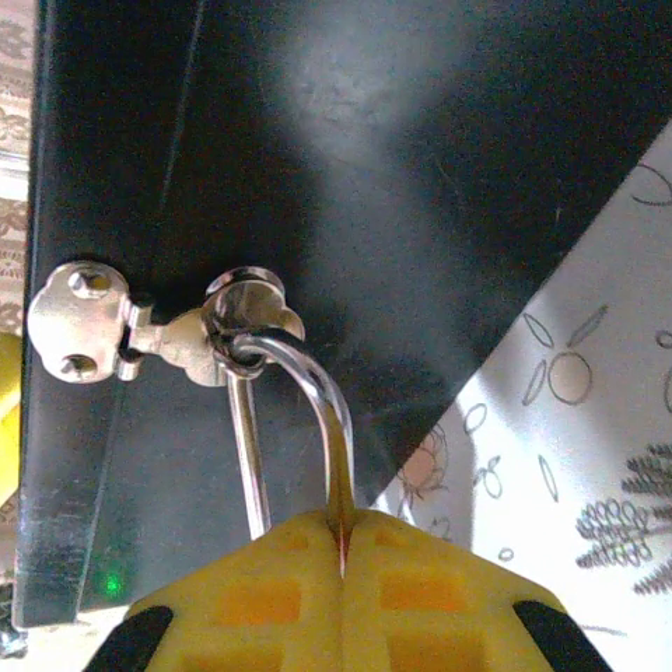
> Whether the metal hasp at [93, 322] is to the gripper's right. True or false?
false
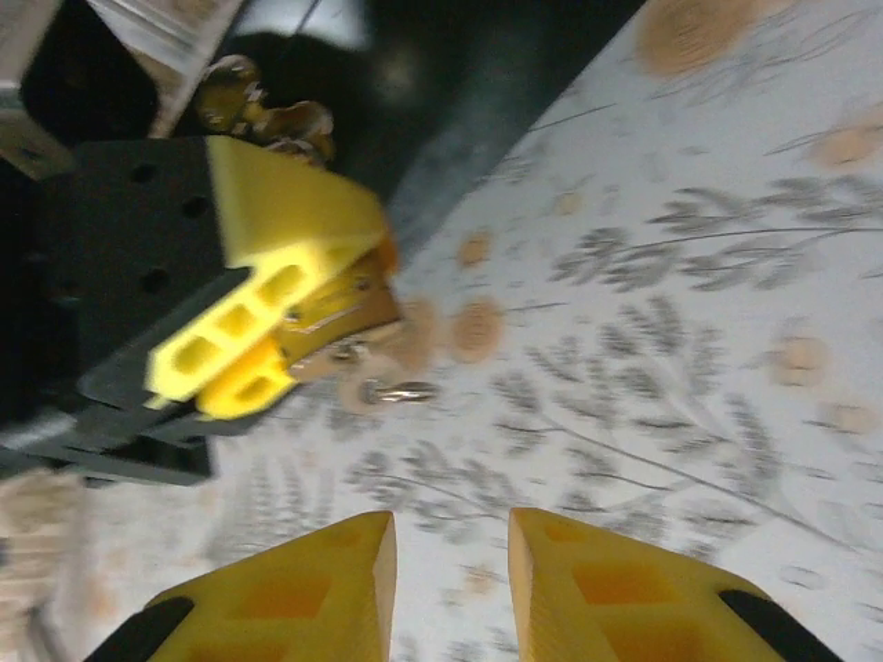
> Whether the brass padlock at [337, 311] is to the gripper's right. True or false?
false
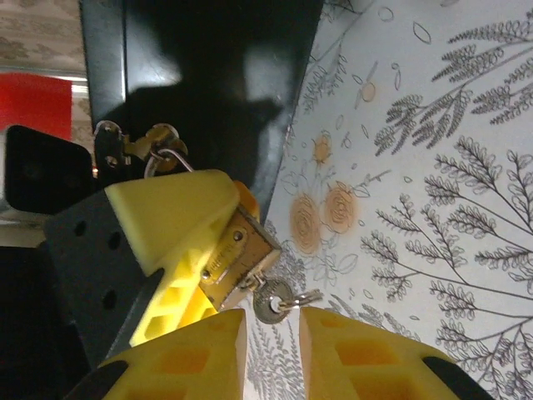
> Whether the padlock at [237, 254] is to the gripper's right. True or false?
false
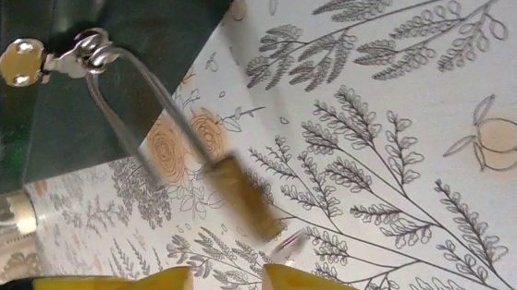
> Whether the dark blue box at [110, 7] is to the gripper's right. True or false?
false
